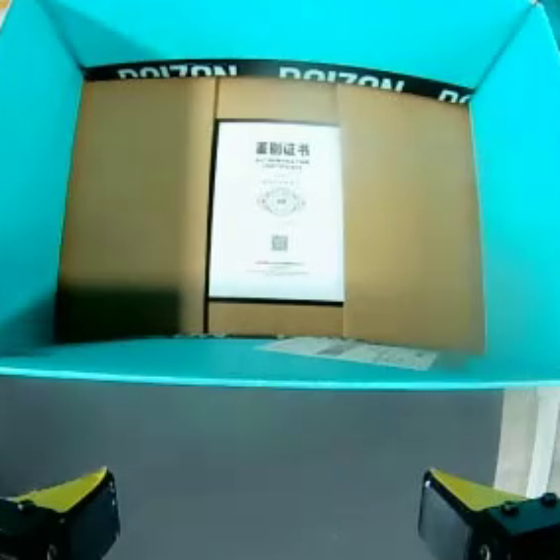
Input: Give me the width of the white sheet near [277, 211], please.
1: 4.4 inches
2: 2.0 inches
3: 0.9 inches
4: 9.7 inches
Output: 1
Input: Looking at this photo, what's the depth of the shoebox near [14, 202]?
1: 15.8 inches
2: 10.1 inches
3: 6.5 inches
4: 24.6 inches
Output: 2
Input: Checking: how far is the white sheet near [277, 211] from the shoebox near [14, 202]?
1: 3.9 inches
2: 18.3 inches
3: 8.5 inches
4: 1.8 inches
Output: 3
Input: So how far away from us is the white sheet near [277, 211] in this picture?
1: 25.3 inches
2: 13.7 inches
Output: 2
